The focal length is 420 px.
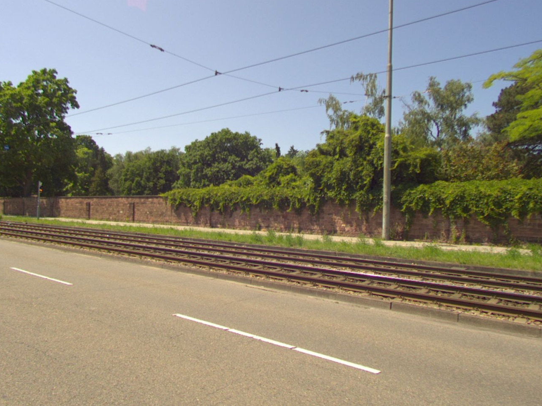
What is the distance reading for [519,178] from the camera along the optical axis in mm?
21534

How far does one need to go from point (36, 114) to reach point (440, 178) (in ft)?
133

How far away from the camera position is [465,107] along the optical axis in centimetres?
4024

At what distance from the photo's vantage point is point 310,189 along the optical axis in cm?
2286

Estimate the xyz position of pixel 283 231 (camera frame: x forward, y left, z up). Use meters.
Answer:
(24.17, -0.70, -1.59)

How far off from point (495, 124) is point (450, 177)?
3365 centimetres

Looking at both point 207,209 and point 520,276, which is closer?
point 520,276

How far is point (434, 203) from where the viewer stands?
1948 centimetres

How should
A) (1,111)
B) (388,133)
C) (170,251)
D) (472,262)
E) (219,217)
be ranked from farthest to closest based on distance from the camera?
(1,111) > (219,217) > (388,133) > (170,251) > (472,262)

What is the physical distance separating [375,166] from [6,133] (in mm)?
39889

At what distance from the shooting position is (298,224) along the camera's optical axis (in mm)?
23676

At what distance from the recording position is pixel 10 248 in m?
15.7

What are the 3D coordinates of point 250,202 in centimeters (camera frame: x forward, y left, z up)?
(2521, 129, 3)

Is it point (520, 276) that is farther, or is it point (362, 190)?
point (362, 190)

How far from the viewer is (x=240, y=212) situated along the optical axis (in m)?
25.8

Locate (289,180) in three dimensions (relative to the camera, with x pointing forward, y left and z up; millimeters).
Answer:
(24412, -1025, 1249)

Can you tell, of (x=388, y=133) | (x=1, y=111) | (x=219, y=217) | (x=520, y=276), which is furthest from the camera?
(x=1, y=111)

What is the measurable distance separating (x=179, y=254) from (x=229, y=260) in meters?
2.33

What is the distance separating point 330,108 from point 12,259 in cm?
3184

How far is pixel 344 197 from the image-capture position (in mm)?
21952

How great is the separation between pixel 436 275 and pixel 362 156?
10.3m

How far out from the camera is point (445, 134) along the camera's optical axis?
40.2 m
